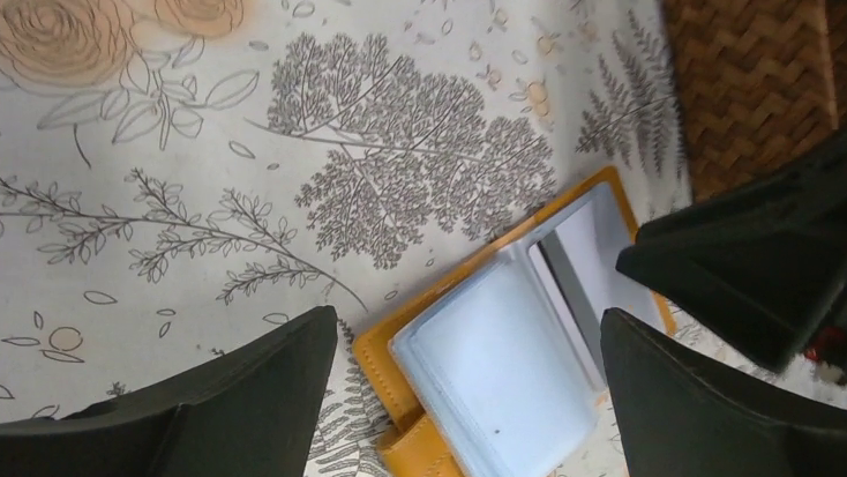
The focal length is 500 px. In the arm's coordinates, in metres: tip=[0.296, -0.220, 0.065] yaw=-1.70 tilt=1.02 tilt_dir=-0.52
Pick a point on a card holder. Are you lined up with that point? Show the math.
Card holder: at (442, 367)
Where the gripper would land if lowered straight down: (397, 306)
Error right in the picture ~ 0.015 m
Error up in the picture ~ -0.024 m
Picture right, in the arm's axes = (cos(yaw), sin(yaw)) = (cos(-1.70), sin(-1.70)) = (-0.129, -0.992)
Picture up, in the arm's axes = (-sin(yaw), cos(yaw)) = (0.992, -0.129)
Move = error right * picture right + error up * picture up = 0.015 * (-0.129, -0.992) + (-0.024) * (0.992, -0.129) = (-0.026, -0.012) m
Goal = tip + move = (0.296, -0.220) + (-0.026, -0.012) = (0.270, -0.232) m
Distance to move = sqrt((-0.026)**2 + (-0.012)**2) = 0.029 m
Lined up (within 0.02 m)? 0.029 >= 0.02, so no
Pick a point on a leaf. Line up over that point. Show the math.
Leaf: at (234, 88)
Where the gripper would land if lowered straight down: (397, 306)
Error right in the picture ~ -0.059 m
Error up in the picture ~ 0.075 m
Picture right, in the arm's axes = (cos(yaw), sin(yaw)) = (cos(-1.70), sin(-1.70)) = (-0.129, -0.992)
Picture up, in the arm's axes = (-sin(yaw), cos(yaw)) = (0.992, -0.129)
Move = error right * picture right + error up * picture up = -0.059 * (-0.129, -0.992) + 0.075 * (0.992, -0.129) = (0.082, 0.049) m
Goal = tip + move = (0.296, -0.220) + (0.082, 0.049) = (0.378, -0.171) m
Distance to move = sqrt(0.082**2 + 0.049**2) = 0.096 m
Lined up already (within 0.02 m)? 0.096 >= 0.02, so no
